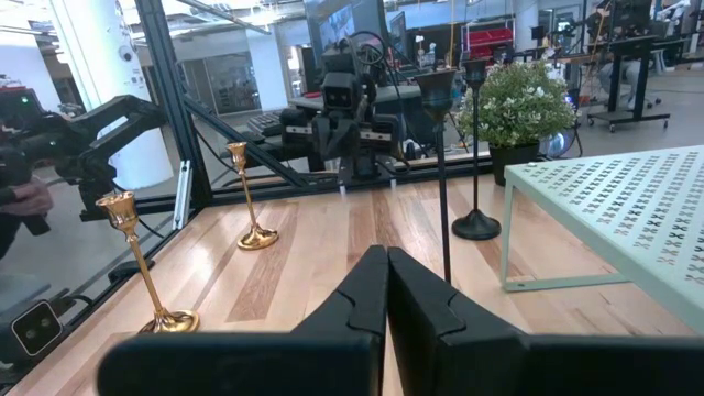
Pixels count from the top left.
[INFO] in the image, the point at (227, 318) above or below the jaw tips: below
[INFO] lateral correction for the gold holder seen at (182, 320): left
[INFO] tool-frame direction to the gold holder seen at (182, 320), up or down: down
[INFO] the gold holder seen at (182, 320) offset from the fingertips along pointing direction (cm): 22.1
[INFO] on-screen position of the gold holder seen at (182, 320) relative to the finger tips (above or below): below
